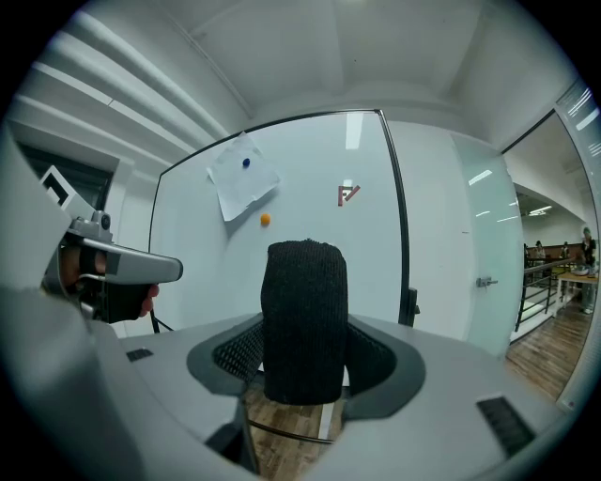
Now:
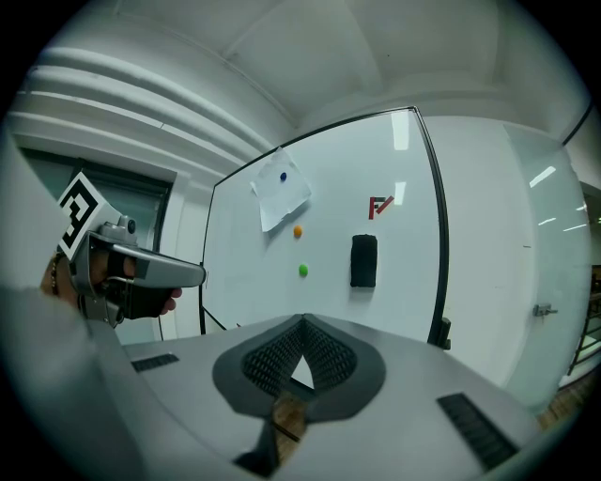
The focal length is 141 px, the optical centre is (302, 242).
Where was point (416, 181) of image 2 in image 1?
[379, 175]
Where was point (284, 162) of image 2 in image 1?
[247, 147]
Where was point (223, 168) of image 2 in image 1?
[171, 156]
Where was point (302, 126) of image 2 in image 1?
[258, 117]
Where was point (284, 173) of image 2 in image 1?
[247, 159]
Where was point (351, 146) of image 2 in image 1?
[320, 138]
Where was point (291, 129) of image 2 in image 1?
[246, 119]
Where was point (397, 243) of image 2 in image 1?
[365, 227]
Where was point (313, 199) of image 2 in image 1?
[282, 186]
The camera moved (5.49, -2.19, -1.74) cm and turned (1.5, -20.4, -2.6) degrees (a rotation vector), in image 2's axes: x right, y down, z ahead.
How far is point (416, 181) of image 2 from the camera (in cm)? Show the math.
In image 1: (379, 175)
Lens distortion: too large to triangulate
Estimated depth ≈ 26.3 cm
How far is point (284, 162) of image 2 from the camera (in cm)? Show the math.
In image 1: (247, 147)
Lens distortion: too large to triangulate
Estimated depth ≈ 50.9 cm
